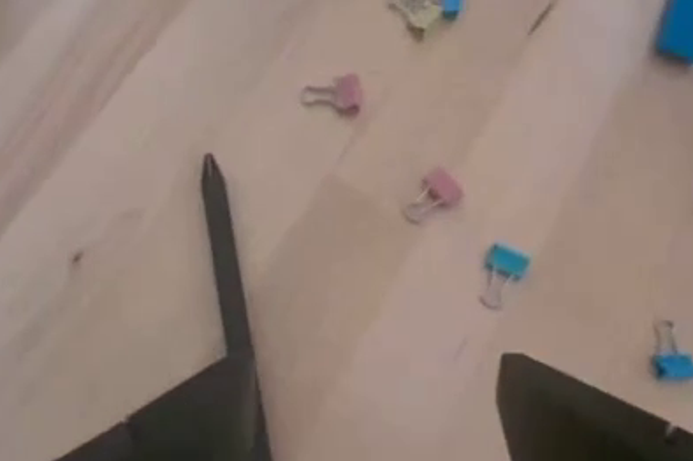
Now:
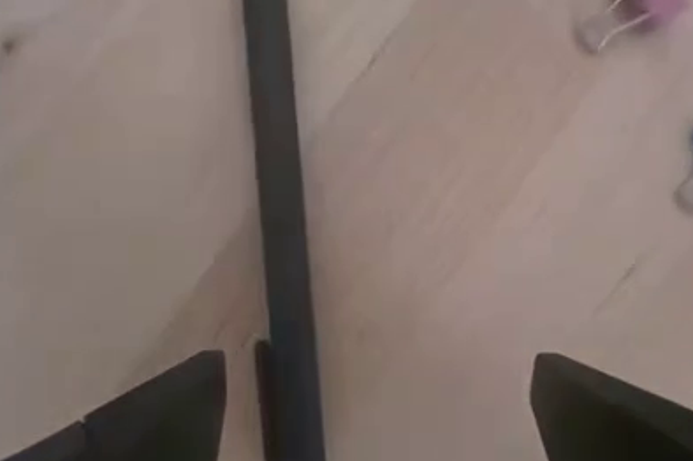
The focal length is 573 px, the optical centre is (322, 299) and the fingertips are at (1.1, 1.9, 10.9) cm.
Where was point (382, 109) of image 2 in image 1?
[292, 271]
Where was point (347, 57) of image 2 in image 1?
[268, 243]
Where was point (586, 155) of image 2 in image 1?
[420, 282]
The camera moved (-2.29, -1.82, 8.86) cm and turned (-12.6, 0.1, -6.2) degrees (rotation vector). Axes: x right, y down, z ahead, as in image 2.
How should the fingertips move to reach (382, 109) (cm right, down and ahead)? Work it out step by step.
In image 1: (292, 271)
Lens distortion: small
Corrected for the turn = (292, 271) rotated by (12.6, -0.1, 6.2) degrees = (300, 138)
Parallax in x = 300 - 382 = -82 px
Pixels from centre = 300 - 322 = -22 px
Depth = (focal length * move right - pixels from centre * move ahead) / parallax = (573 * (-2.29) - (-22) * 8.86) / (-82) = (-1312.17 - (-194.92)) / (-82) = -1117.25 / (-82) = 13.6 cm
Right of the camera = (x - centre x) * depth / focal length = (382 - 322) * 13.6 / 573 = 1.4 cm
Down from the camera = (y - centre y) * depth / focal length = (109 - 299) * 13.6 / 573 = -4.5 cm
From the fingertips = (right, down, depth) - fingertips = (1.4, -4.5, 13.6) - (1.1, 1.9, 10.9) = (0.3, -6.4, 2.7) cm
Between the fingers? no
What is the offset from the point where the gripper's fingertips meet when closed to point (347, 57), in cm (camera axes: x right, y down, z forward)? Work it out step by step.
In image 1: (268, 243)
Lens distortion: small
Corrected for the turn = (268, 243) rotated by (12.6, -0.1, 6.2) degrees = (278, 105)
Parallax in x = 278 - 347 = -69 px
Pixels from centre = 278 - 322 = -44 px
Depth = (focal length * move right - pixels from centre * move ahead) / parallax = (573 * (-2.29) - (-44) * 8.86) / (-69) = (-1312.17 - (-389.84)) / (-69) = -922.33 / (-69) = 13.4 cm
Right of the camera = (x - centre x) * depth / focal length = (347 - 322) * 13.4 / 573 = 0.6 cm
Down from the camera = (y - centre y) * depth / focal length = (57 - 299) * 13.4 / 573 = -5.7 cm
From the fingertips = (right, down, depth) - fingertips = (0.6, -5.7, 13.4) - (1.1, 1.9, 10.9) = (-0.5, -7.6, 2.5) cm
Between the fingers? no
